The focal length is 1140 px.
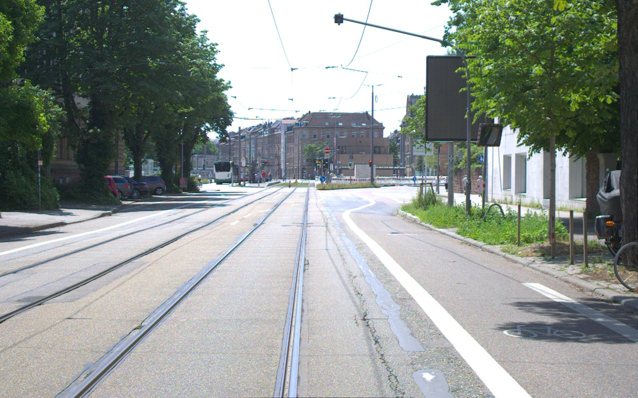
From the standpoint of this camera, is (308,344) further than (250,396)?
Yes

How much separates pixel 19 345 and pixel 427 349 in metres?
3.64

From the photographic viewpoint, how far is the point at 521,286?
1624cm

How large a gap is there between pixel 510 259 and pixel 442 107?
19895 mm

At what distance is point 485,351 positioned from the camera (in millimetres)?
10198

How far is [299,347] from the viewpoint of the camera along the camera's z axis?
1051cm

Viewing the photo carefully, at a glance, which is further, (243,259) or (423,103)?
(423,103)

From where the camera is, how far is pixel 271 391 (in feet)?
26.7

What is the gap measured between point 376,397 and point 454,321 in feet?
14.4

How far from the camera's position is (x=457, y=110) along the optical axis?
41272mm

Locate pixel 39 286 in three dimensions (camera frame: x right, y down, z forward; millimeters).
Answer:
(-3897, 1277, 15967)

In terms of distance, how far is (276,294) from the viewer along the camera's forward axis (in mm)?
14968

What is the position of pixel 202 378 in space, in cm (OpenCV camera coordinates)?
(-87, 139, 866)

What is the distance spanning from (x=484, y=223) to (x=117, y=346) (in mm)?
20265

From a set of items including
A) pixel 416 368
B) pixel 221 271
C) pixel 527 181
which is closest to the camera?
pixel 416 368

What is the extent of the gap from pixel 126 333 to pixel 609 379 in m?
4.71

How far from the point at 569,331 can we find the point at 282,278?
637 centimetres

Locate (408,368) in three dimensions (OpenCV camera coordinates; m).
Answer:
(0.74, 1.39, 9.16)

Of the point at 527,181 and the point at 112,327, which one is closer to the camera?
the point at 112,327

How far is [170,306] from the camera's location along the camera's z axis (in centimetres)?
1352

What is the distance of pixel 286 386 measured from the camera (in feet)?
27.5

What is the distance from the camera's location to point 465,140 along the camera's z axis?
135 ft

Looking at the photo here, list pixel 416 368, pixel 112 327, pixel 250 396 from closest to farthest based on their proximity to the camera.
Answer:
pixel 250 396
pixel 416 368
pixel 112 327
